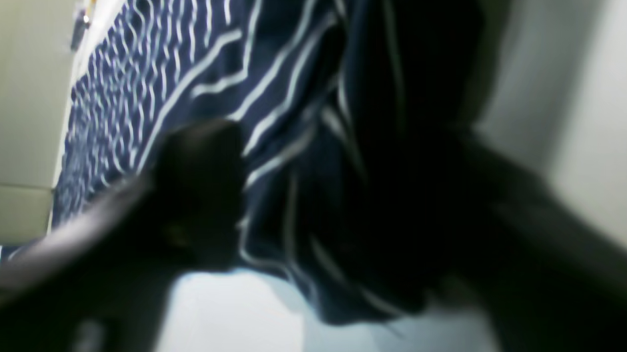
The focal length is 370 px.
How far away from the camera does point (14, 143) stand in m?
0.707

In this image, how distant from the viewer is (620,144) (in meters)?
0.078

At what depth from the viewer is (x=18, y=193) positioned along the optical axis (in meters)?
0.695

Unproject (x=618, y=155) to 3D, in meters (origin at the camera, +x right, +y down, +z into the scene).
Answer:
(0.069, -0.005, 0.079)

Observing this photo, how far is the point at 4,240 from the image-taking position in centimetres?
67.2

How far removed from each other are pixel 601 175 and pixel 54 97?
0.914 metres

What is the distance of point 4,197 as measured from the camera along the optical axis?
68.3 cm

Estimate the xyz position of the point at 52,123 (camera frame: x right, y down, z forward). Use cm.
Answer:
(-52.2, -10.6, 74.8)

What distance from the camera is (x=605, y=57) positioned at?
0.082 meters

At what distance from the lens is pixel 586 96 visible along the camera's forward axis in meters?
0.084

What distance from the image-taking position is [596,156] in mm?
82

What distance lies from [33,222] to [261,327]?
72.4 cm

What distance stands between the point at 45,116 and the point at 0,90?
8.3cm

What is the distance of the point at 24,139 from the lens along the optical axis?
716mm

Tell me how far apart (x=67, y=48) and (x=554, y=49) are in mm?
941

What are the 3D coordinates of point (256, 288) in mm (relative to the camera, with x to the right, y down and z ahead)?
(-27, 54, 178)

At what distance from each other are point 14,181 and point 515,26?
2.810 ft
